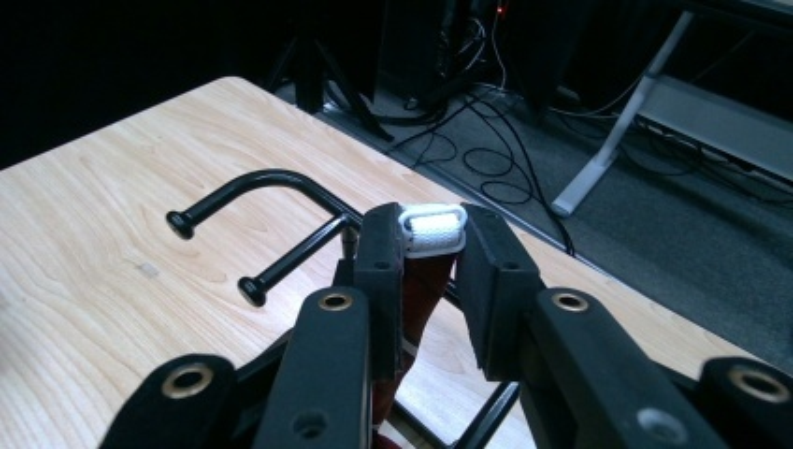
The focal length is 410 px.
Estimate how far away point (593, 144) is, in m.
1.65
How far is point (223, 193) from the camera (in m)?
0.18
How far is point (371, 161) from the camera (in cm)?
49.1
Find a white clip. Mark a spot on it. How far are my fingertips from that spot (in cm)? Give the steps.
Where the fingertips would meet: at (427, 248), depth: about 11.2 cm
White clip: at (431, 221), depth: about 10.1 cm
Forward = object depth - fingertip depth = 10.1 - 11.2 = -1.1 cm
Right of the fingertips: about 0.0 cm
Down from the fingertips: about -0.7 cm
Straight-line distance = sqrt(forward^2 + right^2 + down^2) = sqrt((-1.1)^2 + 0.0^2 + (-0.7)^2) = 1.3 cm
